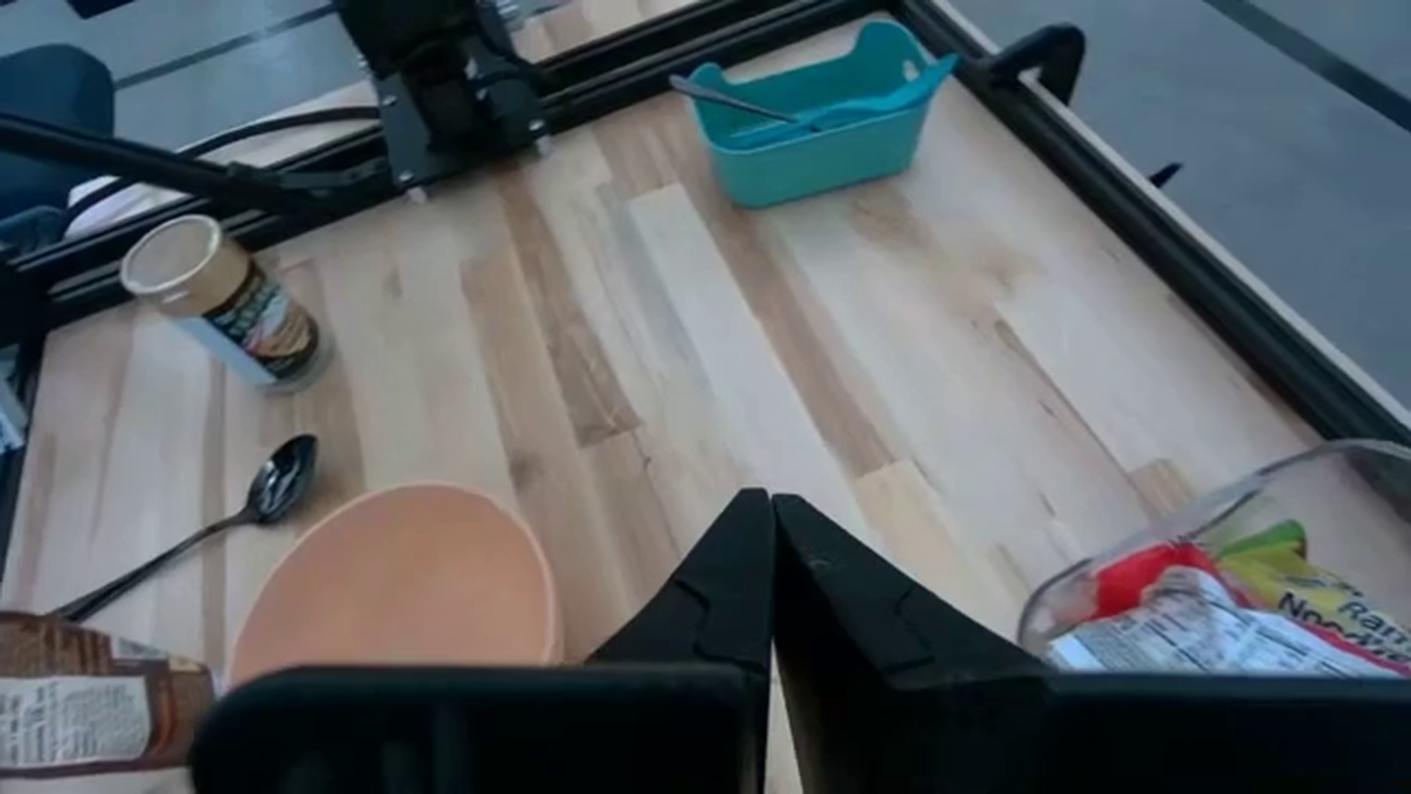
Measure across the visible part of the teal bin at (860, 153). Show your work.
Real span ≈ 16.2 cm
Opposite edges: (705, 143), (940, 82)
Apparent span = √((940 − 705)² + (143 − 82)²) = 243 px
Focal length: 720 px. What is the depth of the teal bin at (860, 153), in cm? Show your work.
Distance = focal length × real span ÷ apparent span = 720 × 16.2 ÷ 243 = 48.0 cm
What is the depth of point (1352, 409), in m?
0.354
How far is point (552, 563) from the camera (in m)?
0.393
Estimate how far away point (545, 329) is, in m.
0.479
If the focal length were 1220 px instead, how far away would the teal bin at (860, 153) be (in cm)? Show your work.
Distance = focal length × real span ÷ apparent span = 1220 × 16.2 ÷ 243 = 81.3 cm
